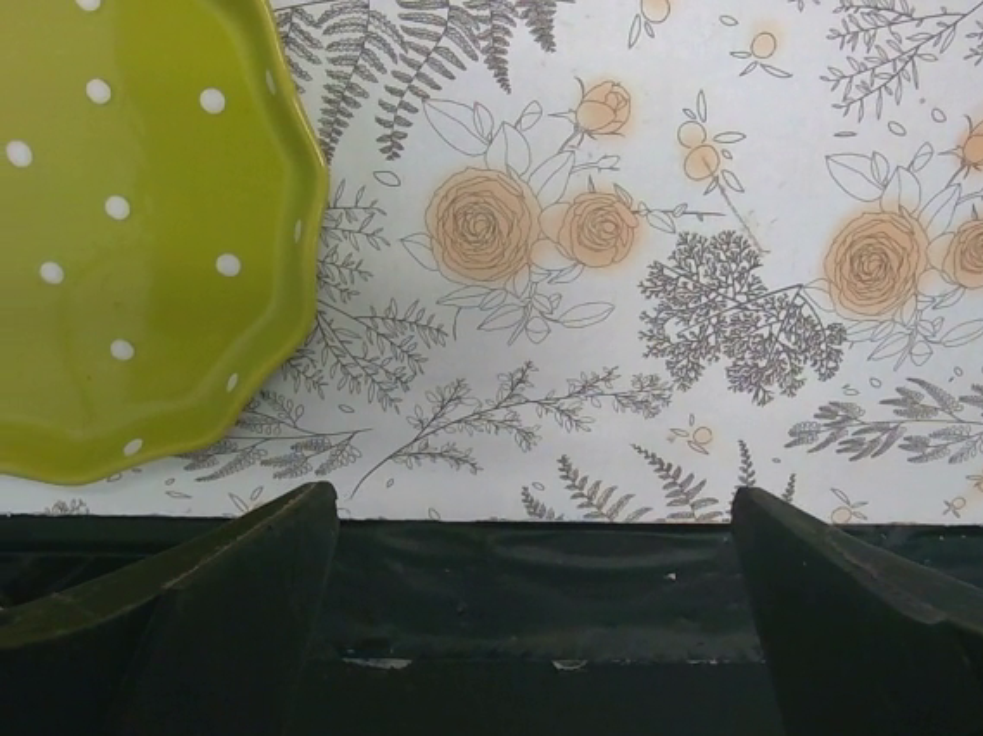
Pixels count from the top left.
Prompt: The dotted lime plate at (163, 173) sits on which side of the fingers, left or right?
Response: left

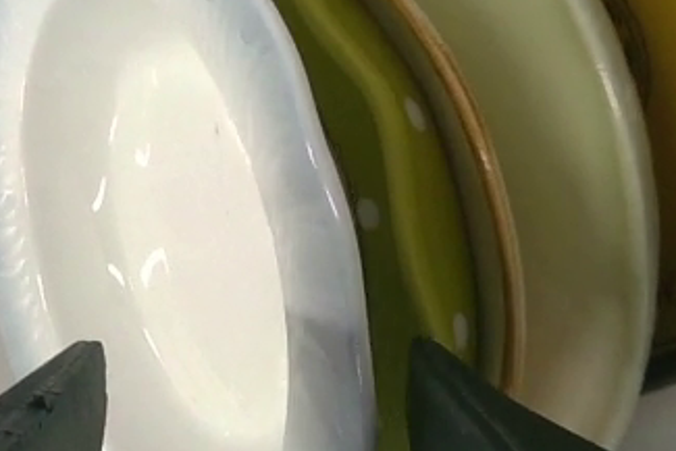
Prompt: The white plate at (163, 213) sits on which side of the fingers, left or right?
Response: left

